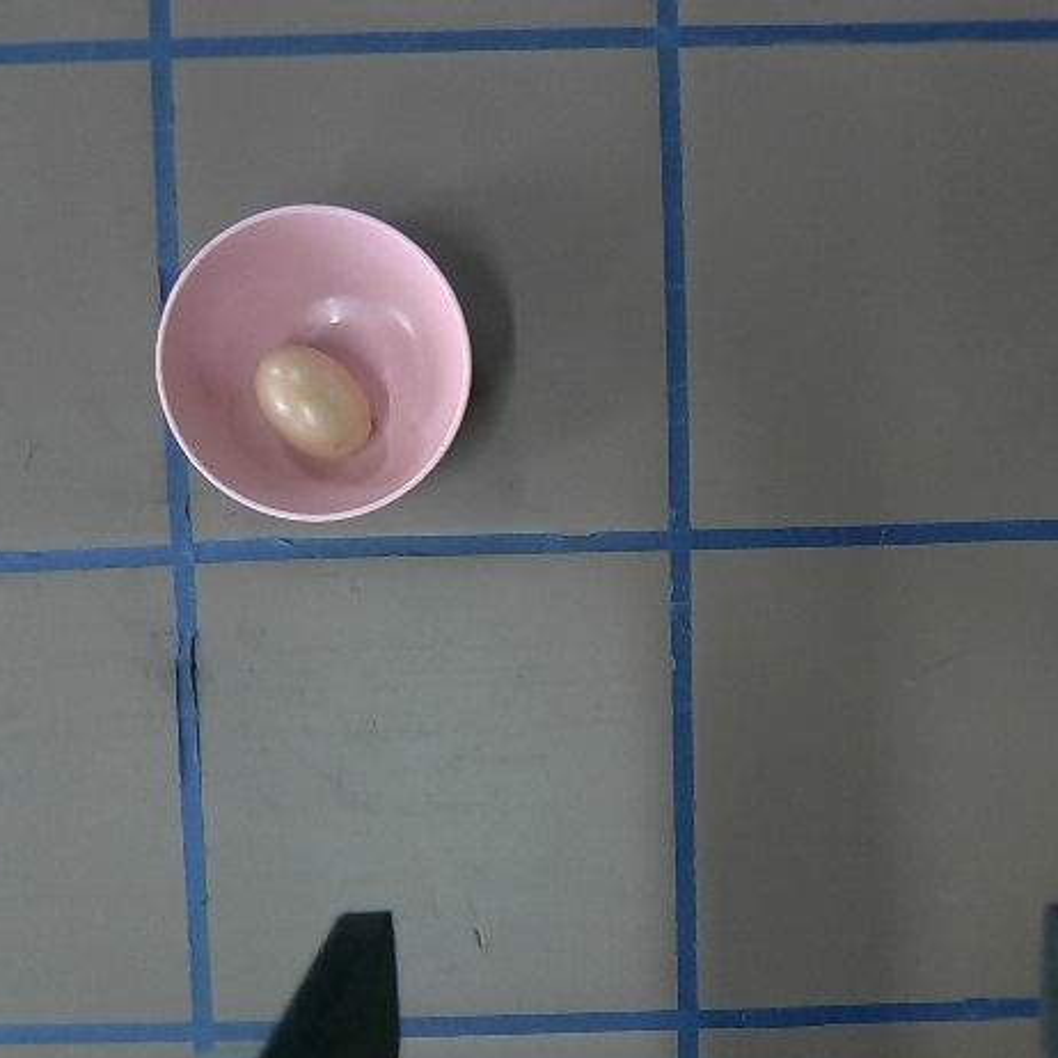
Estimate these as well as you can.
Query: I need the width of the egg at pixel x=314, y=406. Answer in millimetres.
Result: 58 millimetres wide.
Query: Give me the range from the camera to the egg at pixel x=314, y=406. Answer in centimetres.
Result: Roughly 47.9 centimetres.
